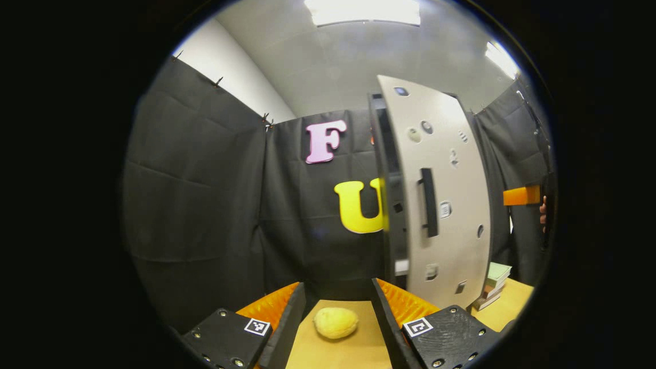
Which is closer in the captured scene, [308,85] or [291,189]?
[291,189]

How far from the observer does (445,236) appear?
1.343 feet

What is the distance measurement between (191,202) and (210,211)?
130 millimetres

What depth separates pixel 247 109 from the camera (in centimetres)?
122.8

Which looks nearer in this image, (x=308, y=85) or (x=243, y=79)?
(x=243, y=79)

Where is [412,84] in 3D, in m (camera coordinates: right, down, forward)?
(0.310, -0.436, 0.527)

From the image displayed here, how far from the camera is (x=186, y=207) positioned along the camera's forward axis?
66.2 cm

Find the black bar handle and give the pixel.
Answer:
[427, 202]

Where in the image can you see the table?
(339, 363)

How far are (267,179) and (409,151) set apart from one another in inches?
38.39

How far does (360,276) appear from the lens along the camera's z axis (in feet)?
2.76

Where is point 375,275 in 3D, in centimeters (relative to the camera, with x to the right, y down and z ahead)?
(24.8, 54.1, 82.1)

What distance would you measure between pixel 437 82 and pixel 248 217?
3.03m

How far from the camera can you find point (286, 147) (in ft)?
4.14

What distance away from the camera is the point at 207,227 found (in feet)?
2.47

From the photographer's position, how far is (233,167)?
102.4cm

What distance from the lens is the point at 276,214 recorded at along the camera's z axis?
1076 mm

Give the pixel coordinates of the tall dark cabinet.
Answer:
[384,173]

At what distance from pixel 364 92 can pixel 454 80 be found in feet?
4.82

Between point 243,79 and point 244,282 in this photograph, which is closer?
point 244,282
